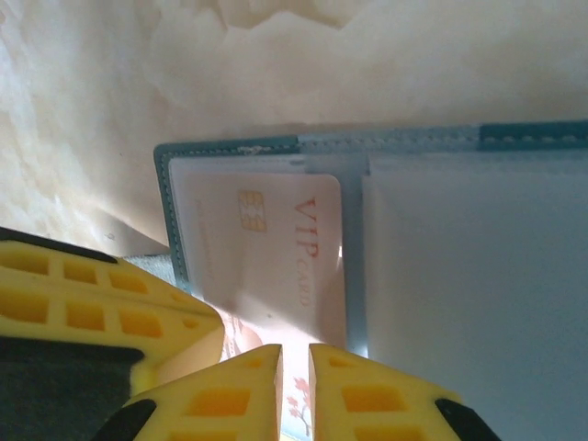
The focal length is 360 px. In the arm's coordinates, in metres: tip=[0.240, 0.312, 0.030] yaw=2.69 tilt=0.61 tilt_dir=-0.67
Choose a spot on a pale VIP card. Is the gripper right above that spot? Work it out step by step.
Pale VIP card: at (268, 261)
Where the gripper would land: (317, 339)
Offset right in the image ≈ -0.016 m
Offset up in the image ≈ 0.020 m
Image right, in the arm's axes = (cos(yaw), sin(yaw)) = (cos(2.69), sin(2.69)) = (-0.900, 0.436)
Image up, in the arm's axes = (-sin(yaw), cos(yaw)) = (-0.436, -0.900)
Move = offset right * image right + offset up * image up = -0.016 * (-0.900, 0.436) + 0.020 * (-0.436, -0.900) = (0.006, -0.025) m
New position = tip + move = (0.240, 0.312) + (0.006, -0.025) = (0.246, 0.287) m
Distance to move = sqrt(0.006^2 + (-0.025)^2) = 0.026 m
Lined up (within 0.02 m)? 0.026 >= 0.02, so no
